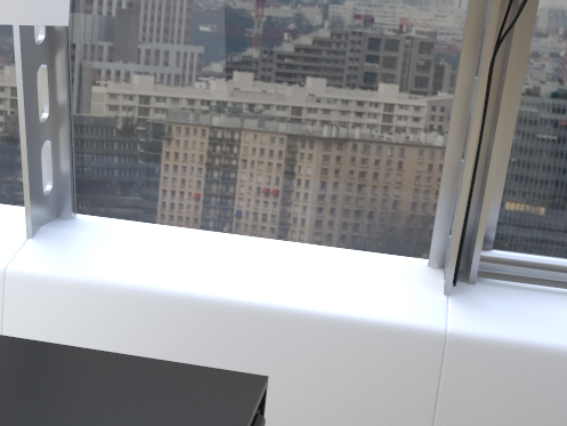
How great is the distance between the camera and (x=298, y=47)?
3558 mm

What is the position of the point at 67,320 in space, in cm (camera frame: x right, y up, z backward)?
(-76, -38, -352)

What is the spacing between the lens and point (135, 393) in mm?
1896

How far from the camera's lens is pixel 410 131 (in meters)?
3.63

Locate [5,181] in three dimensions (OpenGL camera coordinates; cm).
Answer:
(-111, 13, -397)

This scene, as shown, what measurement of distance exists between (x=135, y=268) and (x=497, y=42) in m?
1.43

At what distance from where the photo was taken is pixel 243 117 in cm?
370

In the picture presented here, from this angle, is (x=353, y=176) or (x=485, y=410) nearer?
(x=485, y=410)

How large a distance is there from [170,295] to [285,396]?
527 mm

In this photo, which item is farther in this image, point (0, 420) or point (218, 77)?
point (218, 77)

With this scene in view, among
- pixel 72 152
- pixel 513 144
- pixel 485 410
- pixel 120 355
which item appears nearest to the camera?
pixel 120 355

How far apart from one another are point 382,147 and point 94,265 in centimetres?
112

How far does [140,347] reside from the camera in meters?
3.50

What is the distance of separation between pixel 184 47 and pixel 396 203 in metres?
0.96

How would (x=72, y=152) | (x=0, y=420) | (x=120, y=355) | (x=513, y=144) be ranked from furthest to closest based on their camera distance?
(x=72, y=152)
(x=513, y=144)
(x=120, y=355)
(x=0, y=420)

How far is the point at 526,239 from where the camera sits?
375cm

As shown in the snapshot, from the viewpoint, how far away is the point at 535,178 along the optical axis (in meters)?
3.64

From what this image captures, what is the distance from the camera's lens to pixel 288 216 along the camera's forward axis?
3852 millimetres

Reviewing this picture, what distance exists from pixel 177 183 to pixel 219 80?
0.45 metres

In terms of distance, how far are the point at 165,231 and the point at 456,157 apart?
114cm

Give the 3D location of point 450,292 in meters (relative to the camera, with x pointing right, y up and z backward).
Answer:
(0.57, -0.28, -3.54)

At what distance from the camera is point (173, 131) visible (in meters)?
3.77

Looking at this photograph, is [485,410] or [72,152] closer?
[485,410]
